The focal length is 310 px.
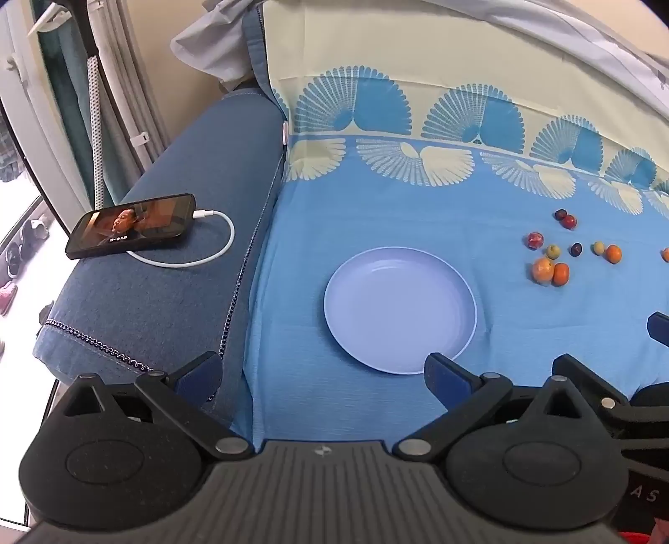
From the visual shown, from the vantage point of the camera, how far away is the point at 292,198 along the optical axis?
58.3cm

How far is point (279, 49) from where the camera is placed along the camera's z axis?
552 mm

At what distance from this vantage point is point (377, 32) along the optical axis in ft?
1.67

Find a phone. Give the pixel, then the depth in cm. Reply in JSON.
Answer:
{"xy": [132, 226], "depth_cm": 29.3}

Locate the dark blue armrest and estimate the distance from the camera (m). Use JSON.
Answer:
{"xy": [167, 293], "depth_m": 0.278}

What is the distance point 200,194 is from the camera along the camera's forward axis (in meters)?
0.37

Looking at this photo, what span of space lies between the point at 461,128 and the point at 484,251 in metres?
0.35

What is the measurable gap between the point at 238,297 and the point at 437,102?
1.976ft

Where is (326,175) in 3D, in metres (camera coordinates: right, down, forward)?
(0.002, -0.218, 0.636)

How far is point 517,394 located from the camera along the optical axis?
0.265 feet

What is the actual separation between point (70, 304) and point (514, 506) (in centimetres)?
35.2

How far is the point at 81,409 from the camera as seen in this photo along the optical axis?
0.223 feet

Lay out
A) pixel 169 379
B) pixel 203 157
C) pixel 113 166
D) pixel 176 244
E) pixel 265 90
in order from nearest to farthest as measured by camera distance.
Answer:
pixel 169 379 < pixel 176 244 < pixel 203 157 < pixel 265 90 < pixel 113 166

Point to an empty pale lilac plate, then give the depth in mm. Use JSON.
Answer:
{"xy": [400, 308], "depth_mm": 412}

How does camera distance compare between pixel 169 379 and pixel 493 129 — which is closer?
pixel 169 379

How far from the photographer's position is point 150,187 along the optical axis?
36.4 cm

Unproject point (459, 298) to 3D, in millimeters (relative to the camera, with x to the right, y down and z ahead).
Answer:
(185, 27, 402)

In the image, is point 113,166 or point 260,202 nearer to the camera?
point 260,202

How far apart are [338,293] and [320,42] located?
54.7 cm

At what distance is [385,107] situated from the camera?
620 millimetres
